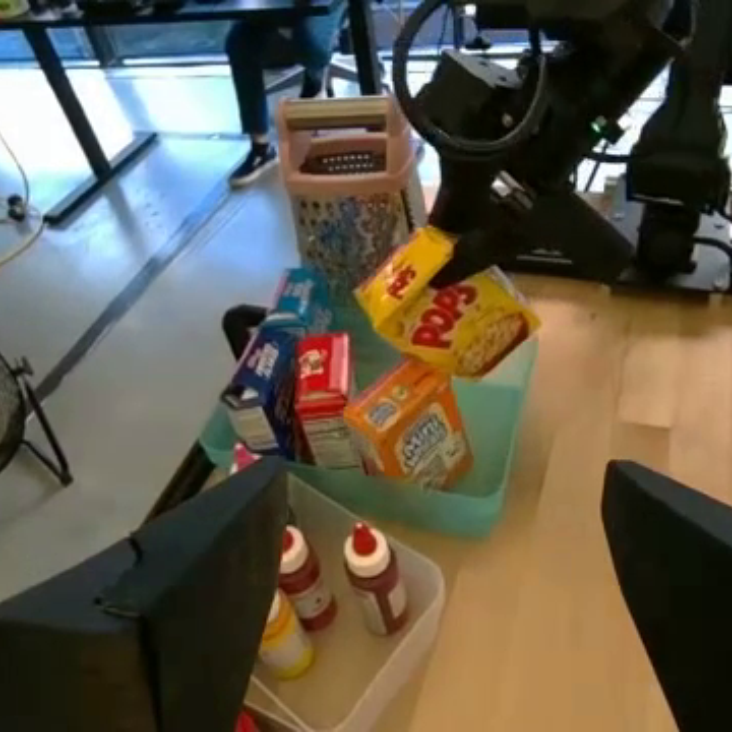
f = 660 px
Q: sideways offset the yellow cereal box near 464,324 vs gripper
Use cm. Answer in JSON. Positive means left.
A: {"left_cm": -5}
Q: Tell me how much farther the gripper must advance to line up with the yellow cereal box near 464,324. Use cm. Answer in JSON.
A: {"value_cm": 35}
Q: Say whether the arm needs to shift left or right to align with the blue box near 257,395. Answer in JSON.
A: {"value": "left"}
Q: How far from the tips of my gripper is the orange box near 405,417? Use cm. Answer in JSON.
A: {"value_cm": 36}
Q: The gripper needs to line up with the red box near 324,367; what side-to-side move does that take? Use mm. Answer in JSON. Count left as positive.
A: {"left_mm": 55}
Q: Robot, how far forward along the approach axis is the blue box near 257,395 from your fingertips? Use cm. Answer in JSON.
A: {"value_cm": 35}
